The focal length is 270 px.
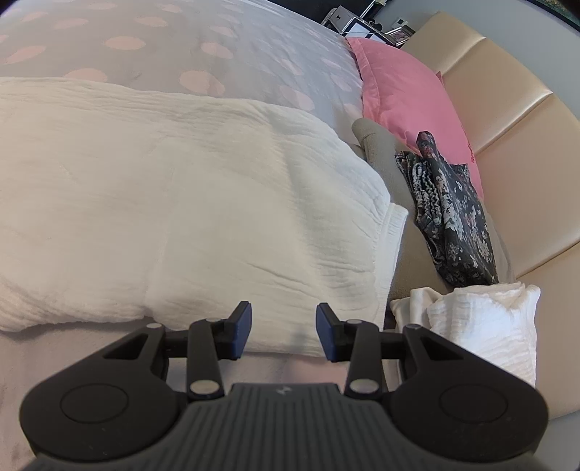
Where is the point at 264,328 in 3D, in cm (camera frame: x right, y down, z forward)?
(-1.5, 6.4, 19.9)

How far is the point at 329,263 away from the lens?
0.220 meters

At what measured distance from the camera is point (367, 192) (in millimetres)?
243

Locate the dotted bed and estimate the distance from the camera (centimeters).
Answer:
(217, 36), 43.9 centimeters

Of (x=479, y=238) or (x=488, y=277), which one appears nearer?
(x=488, y=277)

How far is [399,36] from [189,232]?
1802mm

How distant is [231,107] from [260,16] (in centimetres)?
76.2

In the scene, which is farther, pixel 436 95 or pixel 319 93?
pixel 436 95

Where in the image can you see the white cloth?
[181, 217]

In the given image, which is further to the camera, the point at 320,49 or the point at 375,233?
the point at 320,49

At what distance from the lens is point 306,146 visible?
25.0 cm

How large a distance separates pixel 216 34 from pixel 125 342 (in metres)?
0.618

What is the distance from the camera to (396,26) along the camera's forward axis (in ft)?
4.186

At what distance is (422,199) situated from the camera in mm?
313

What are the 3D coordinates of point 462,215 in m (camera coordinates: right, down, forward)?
(0.253, -0.041, 0.328)

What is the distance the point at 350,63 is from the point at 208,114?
0.826 meters

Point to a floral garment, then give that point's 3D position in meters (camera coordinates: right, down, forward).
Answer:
(452, 217), at (0.201, -0.033, 0.280)

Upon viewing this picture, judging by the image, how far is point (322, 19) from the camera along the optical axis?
5.283 feet

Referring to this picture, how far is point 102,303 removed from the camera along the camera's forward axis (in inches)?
5.87

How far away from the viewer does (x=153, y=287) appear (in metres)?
0.173
